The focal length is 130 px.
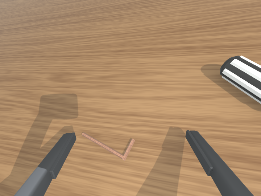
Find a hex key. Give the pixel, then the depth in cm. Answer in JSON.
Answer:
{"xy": [109, 148], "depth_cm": 10.3}

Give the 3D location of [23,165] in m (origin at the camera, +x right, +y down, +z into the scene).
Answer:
(-0.091, 0.057, 0.112)

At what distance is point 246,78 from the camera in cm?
10.0

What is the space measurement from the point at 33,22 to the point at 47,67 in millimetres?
191

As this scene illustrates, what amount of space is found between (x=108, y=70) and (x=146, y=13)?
0.133 m

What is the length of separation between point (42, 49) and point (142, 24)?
6.58 inches

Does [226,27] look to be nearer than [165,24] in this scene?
Yes

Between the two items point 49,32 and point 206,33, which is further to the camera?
point 49,32

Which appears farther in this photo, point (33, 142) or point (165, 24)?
point (165, 24)

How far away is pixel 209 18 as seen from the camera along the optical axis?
0.178 metres

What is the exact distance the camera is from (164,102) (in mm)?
120

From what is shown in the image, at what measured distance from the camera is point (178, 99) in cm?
11.9

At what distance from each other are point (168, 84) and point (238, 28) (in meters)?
0.117

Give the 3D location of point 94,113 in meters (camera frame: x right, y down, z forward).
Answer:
(-0.035, 0.015, 0.128)

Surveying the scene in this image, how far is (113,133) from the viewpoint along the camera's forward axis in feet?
0.370

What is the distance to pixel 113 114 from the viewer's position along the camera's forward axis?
12.3 centimetres

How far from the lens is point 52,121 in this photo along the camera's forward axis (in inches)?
5.20

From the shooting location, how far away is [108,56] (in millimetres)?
173
